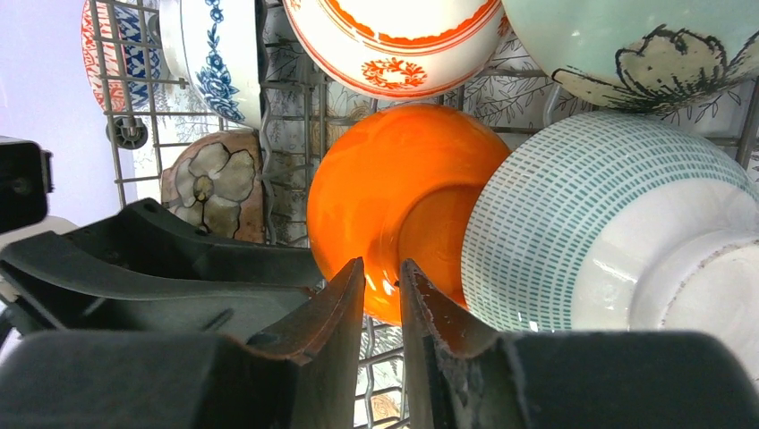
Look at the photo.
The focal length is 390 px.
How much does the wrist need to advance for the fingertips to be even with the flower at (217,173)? ~0.10m.
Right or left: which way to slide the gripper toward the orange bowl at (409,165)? Right.
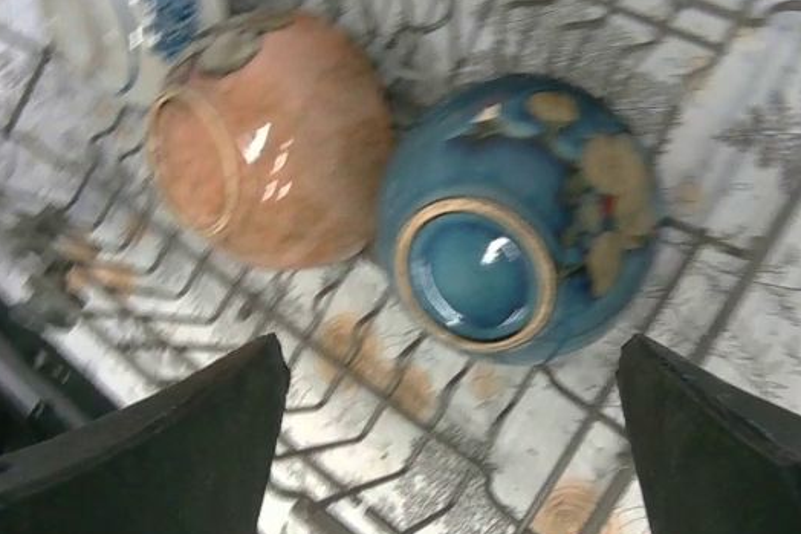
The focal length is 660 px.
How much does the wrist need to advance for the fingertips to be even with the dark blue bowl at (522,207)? ~0.08m.
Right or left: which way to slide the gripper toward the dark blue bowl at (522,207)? Right.
